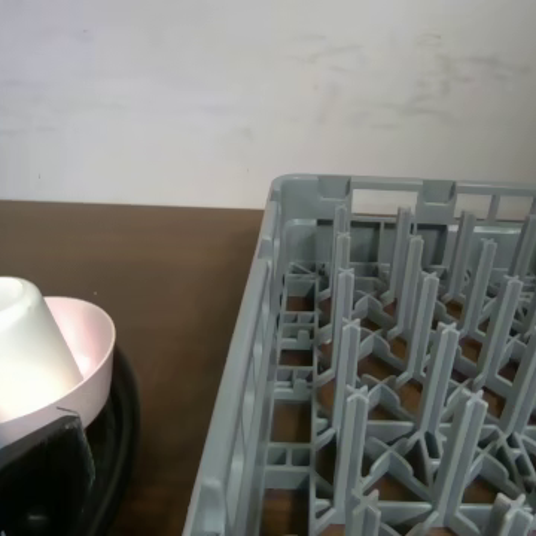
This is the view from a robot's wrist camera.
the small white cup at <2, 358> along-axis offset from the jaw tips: 0.146m
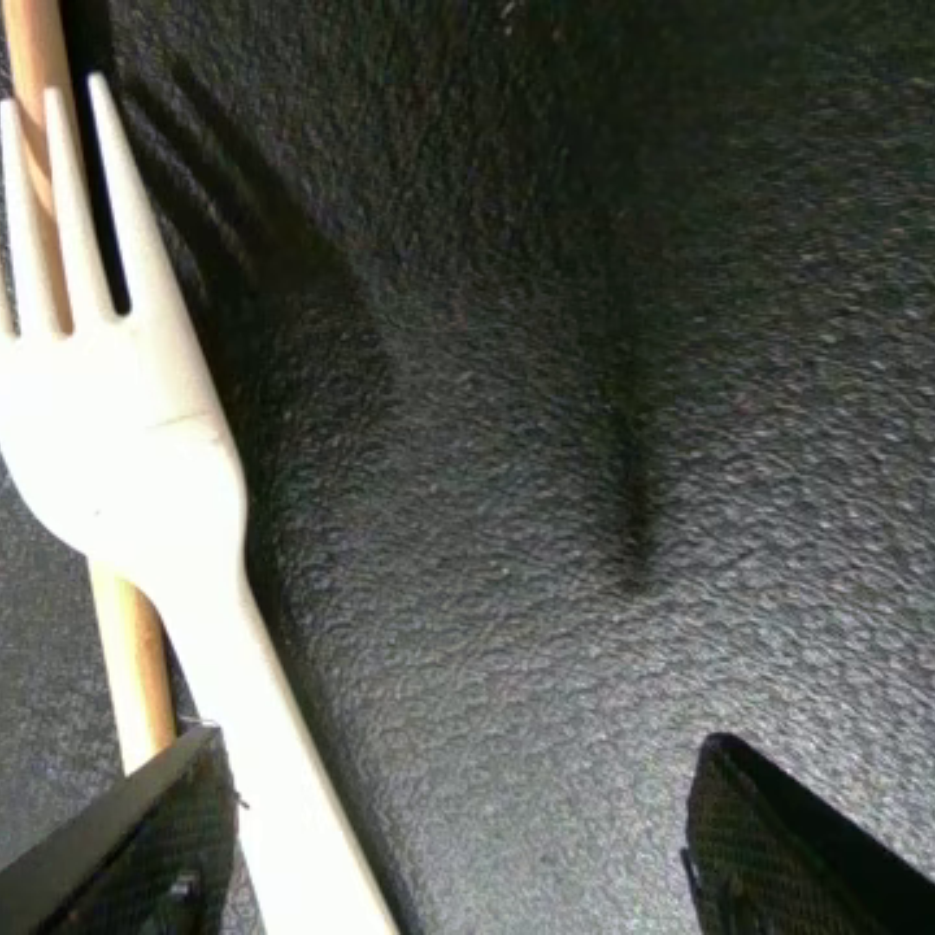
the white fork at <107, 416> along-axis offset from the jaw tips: 0.017m
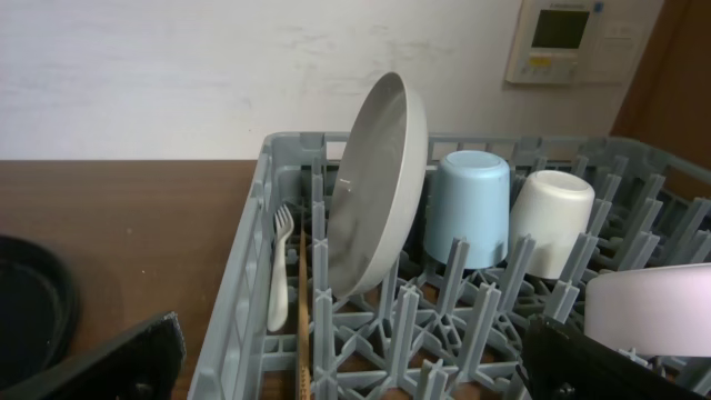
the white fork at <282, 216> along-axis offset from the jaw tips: 0.289m
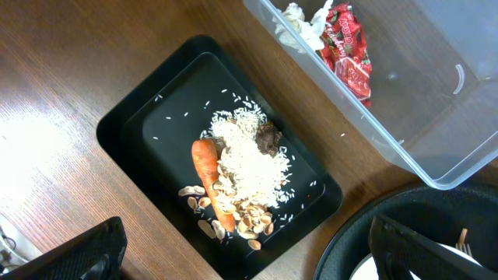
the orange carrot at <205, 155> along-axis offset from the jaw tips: 0.198m
